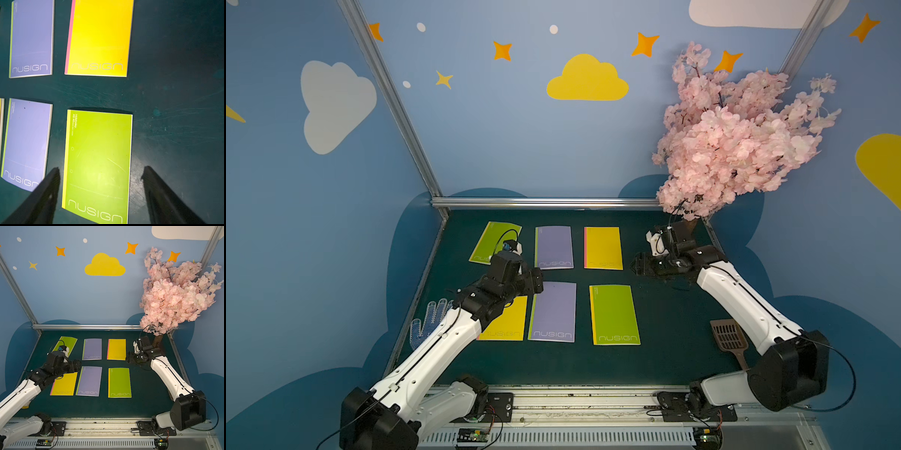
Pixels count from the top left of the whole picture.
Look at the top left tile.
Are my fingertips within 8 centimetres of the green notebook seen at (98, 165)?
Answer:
No.
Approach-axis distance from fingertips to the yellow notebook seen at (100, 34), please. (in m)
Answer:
0.255
